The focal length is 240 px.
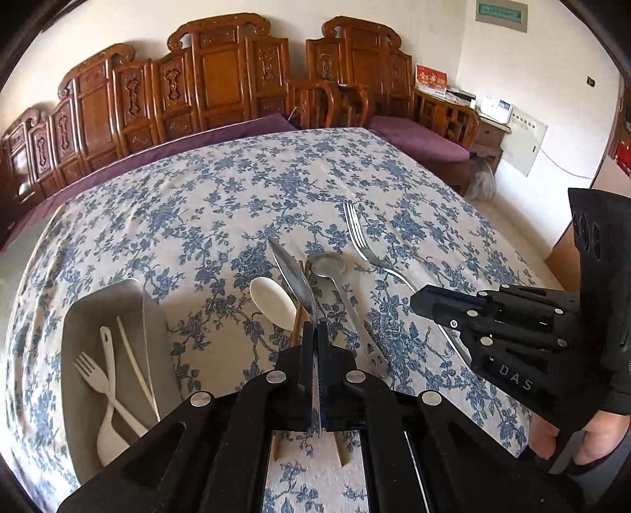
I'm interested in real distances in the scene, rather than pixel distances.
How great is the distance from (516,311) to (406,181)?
0.381 meters

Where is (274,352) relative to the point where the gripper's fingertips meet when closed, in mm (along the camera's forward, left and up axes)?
(85, 38, -43)

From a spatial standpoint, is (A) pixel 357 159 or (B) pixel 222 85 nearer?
(A) pixel 357 159

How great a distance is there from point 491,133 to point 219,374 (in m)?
1.763

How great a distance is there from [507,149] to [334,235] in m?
1.759

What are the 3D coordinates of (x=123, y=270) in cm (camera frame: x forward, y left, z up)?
(26.4, 27.1, -0.3)

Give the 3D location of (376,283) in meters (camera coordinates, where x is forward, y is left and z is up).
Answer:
(0.273, -0.070, -0.017)

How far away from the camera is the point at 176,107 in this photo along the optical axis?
847 mm

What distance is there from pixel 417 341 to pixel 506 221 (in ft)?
5.483

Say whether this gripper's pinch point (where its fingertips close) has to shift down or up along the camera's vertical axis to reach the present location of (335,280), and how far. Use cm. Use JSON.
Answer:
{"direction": "up", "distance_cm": 2.2}

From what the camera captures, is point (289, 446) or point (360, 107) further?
point (360, 107)

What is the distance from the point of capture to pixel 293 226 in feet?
1.085

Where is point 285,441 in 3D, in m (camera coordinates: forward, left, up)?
(0.162, 0.025, -0.142)

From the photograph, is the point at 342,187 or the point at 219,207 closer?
the point at 219,207

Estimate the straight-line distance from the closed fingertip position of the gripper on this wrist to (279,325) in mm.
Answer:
105

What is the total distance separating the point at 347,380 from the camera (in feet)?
0.254

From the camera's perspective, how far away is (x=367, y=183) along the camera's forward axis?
421 mm

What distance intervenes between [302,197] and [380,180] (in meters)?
0.166

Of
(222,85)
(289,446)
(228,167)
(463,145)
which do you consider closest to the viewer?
(289,446)

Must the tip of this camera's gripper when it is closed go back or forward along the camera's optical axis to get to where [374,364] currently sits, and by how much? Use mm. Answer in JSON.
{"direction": "forward", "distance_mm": 78}

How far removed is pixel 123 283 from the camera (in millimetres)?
191

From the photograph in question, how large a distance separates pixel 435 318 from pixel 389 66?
5.214 feet

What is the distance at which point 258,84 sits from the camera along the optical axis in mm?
935

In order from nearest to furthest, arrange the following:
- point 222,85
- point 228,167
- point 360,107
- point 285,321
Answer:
point 285,321 < point 228,167 < point 360,107 < point 222,85

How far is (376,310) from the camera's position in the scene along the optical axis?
0.820 ft

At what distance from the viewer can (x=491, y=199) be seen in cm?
142.5

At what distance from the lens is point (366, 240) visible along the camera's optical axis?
1.046 ft
